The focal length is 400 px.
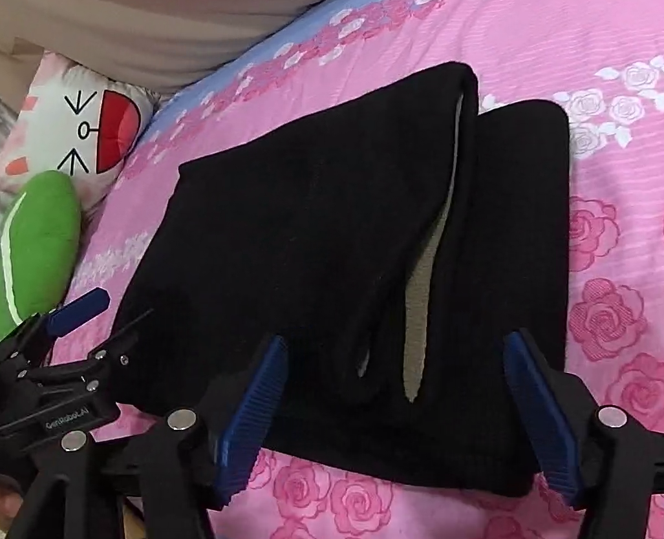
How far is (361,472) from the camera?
15.8 cm

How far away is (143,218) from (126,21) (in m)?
0.393

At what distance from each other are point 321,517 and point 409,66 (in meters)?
0.319

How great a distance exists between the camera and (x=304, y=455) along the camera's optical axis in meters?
0.177

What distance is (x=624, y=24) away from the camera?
171mm

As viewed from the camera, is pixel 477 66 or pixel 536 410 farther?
pixel 477 66

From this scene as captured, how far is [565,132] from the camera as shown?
152mm

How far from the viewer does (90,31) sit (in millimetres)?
586

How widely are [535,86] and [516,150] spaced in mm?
73

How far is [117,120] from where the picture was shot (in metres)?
0.787

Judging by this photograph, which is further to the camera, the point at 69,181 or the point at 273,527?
the point at 69,181

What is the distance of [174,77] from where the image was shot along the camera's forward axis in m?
0.738

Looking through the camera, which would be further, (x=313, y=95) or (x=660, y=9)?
(x=313, y=95)

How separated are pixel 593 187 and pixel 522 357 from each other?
10.8 centimetres

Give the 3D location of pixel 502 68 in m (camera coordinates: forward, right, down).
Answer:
(0.223, 0.110, -0.134)

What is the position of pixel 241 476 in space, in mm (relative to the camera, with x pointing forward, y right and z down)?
(80, -22, 47)

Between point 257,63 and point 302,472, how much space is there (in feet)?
1.934

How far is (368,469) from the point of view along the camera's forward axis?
0.155 m

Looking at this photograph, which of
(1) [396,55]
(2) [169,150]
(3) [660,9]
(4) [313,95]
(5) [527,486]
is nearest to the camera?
(5) [527,486]

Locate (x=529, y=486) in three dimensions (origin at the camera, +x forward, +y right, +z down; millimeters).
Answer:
(113, 65, 79)

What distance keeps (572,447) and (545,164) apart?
0.431 ft

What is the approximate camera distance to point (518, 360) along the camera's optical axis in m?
0.096

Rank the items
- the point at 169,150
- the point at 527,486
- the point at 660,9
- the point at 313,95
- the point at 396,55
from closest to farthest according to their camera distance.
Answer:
the point at 527,486, the point at 660,9, the point at 396,55, the point at 313,95, the point at 169,150
